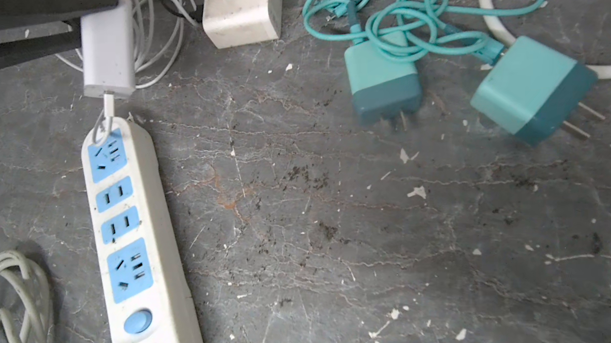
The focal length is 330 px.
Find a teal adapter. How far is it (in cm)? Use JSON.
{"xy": [536, 86], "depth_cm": 18.1}
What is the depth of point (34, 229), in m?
0.31
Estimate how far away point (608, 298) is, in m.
0.17
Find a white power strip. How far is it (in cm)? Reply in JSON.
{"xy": [152, 309], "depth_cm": 22.1}
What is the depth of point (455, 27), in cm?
21.0
